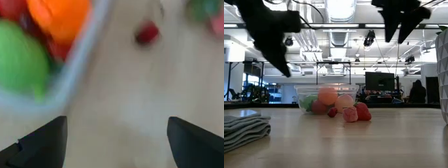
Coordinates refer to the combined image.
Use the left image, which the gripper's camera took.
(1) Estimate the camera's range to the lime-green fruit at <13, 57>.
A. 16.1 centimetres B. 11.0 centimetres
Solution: A
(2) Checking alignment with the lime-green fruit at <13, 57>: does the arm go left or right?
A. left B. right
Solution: A
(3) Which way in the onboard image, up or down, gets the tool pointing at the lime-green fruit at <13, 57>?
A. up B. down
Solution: A
